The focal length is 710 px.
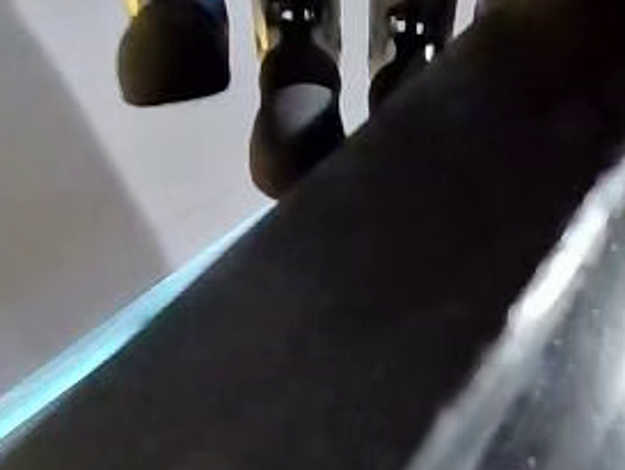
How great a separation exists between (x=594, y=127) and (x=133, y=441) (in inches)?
1.76

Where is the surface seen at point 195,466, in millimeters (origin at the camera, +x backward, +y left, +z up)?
(-48, 8, -15)

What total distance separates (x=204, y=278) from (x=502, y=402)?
0.026m

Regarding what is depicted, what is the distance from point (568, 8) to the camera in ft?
0.234

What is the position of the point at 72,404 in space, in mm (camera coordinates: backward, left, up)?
(-53, 18, -13)

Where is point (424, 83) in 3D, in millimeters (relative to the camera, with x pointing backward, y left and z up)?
(-71, -11, 15)

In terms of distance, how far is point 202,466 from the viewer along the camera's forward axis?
0.156 feet

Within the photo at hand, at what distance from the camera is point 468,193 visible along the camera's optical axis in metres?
0.060

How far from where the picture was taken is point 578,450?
3.43 inches

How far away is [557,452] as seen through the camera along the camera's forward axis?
0.271 feet

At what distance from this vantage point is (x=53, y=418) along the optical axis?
2.10 inches

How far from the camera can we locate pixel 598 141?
0.059 metres

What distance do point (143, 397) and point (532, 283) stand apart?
3.0cm

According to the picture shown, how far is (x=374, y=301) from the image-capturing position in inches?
2.13

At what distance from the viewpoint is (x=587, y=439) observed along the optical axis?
89mm
